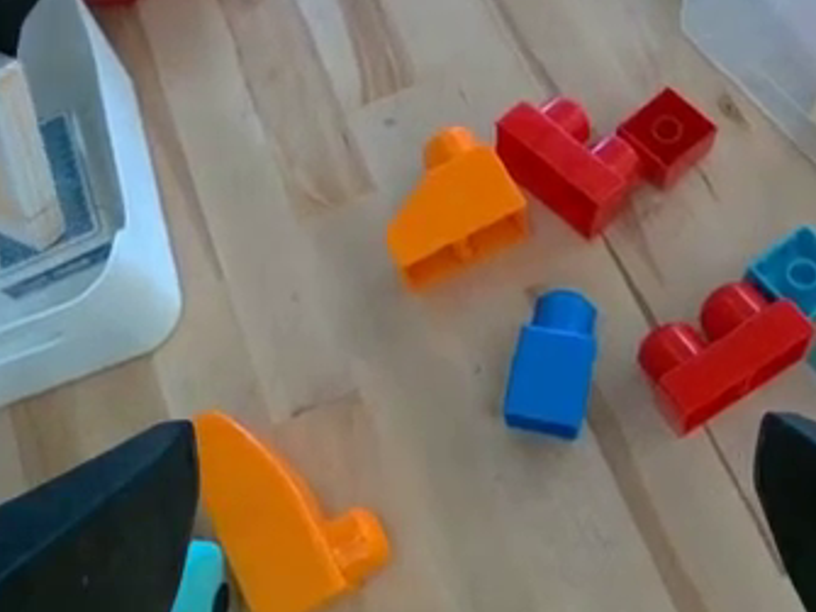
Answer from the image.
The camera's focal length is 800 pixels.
In 'from the camera, the blue peg block at pixel (541, 405) is on the ___ of the orange block at pixel (305, 554)', which option is correct, left or right?
[A] left
[B] right
Answer: [B] right
Shifting my gaze from the blue peg block at pixel (541, 405) to the orange block at pixel (305, 554) in this shot, do my eyes move left or right?
[A] right
[B] left
Answer: [B] left
